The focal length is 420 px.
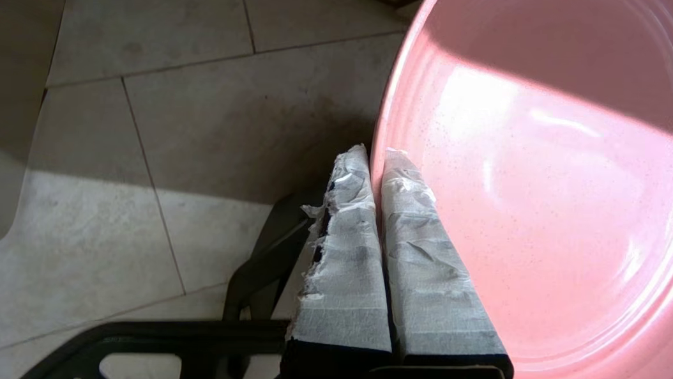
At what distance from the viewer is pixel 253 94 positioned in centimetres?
62.1

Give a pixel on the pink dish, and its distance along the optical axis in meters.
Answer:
(567, 176), 0.174 meters

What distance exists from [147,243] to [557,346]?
577mm

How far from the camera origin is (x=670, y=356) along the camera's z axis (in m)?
0.174

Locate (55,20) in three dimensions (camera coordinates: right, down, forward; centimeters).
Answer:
(-32.2, -19.3, 47.4)

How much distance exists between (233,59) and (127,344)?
1.614 feet

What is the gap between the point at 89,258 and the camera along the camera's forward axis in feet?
1.956

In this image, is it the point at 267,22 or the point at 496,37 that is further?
the point at 267,22

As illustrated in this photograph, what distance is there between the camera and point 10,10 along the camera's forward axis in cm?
37.1

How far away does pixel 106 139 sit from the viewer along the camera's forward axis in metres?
0.574

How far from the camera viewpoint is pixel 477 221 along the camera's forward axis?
0.164 meters

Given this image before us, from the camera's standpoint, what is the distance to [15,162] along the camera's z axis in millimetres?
472

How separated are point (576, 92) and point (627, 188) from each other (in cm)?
5.3

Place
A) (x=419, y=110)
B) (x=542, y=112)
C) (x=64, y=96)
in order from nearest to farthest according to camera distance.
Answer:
(x=419, y=110)
(x=542, y=112)
(x=64, y=96)

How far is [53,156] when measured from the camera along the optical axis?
55.9 centimetres

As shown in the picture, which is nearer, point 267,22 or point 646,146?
point 646,146

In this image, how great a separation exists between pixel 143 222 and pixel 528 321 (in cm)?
56.6

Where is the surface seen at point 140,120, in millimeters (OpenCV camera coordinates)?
(-275, -96, 582)
